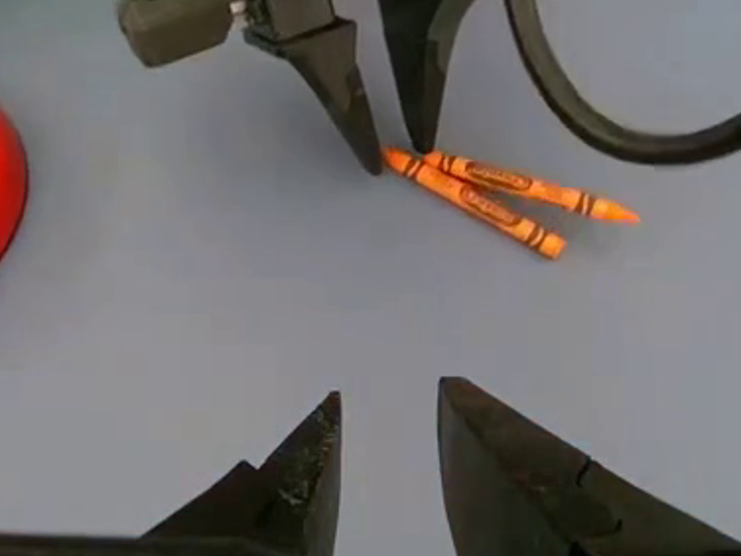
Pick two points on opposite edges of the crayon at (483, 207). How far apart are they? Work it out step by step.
Actual size ≈ 8.6 cm
Endpoints: (385, 152), (560, 251)
Apparent size = √((560 - 385)² + (251 - 152)²) = 201 px
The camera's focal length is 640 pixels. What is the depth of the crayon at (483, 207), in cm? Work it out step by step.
Depth = focal length × actual size / apparent size = 640 × 8.6 / 201 = 27.4 cm
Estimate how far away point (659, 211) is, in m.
0.274
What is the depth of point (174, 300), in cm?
26.0
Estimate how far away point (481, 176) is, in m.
0.272
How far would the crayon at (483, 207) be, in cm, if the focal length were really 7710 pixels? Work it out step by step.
Depth = focal length × actual size / apparent size = 7710 × 8.6 / 201 = 329.9 cm
